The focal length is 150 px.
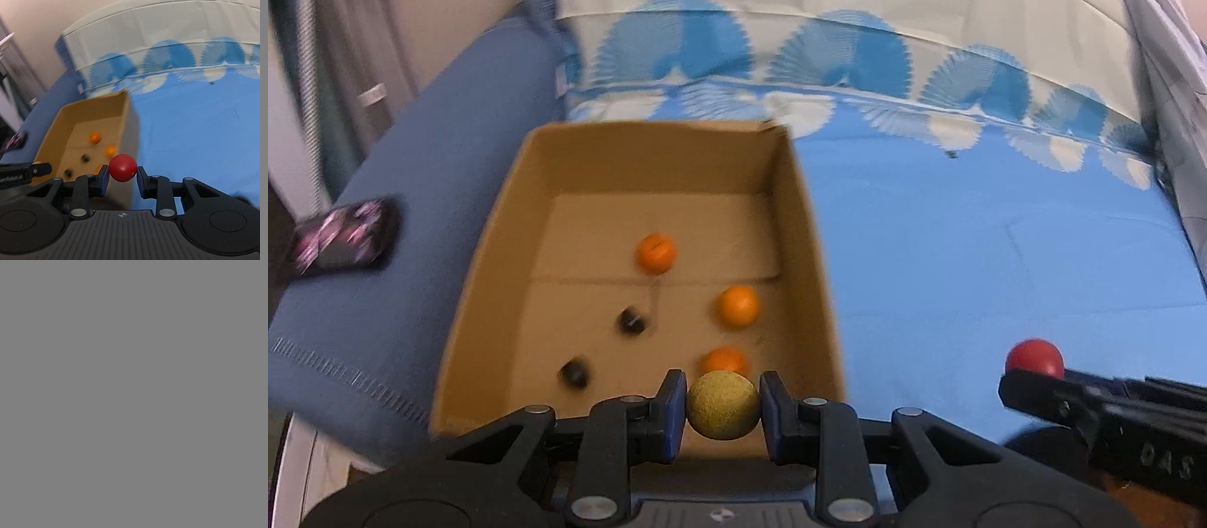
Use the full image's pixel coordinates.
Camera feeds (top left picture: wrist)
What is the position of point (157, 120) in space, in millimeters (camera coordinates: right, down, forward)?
(95, -33, 520)

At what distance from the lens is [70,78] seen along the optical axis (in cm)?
75.1

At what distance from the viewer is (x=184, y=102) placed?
0.529 metres

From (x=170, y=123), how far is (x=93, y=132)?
26.0cm

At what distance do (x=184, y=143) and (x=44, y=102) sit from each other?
61.8 cm

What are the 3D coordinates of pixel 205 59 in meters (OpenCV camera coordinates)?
(0.378, -0.348, 0.614)

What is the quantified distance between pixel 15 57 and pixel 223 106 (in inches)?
51.13

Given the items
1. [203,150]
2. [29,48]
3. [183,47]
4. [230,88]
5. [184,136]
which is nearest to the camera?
[203,150]

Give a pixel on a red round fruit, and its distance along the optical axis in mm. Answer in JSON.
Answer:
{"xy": [123, 167], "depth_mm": 124}

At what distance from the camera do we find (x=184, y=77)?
0.629 m

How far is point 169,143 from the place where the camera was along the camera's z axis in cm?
43.9

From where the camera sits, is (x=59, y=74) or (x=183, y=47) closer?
(x=183, y=47)

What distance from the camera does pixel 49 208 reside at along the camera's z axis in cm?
5.3

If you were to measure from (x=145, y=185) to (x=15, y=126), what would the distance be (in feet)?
4.470

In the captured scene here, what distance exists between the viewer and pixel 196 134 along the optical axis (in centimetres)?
42.5

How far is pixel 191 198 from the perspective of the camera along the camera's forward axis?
6.9 cm

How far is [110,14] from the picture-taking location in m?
0.557

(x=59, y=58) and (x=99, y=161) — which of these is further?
(x=59, y=58)
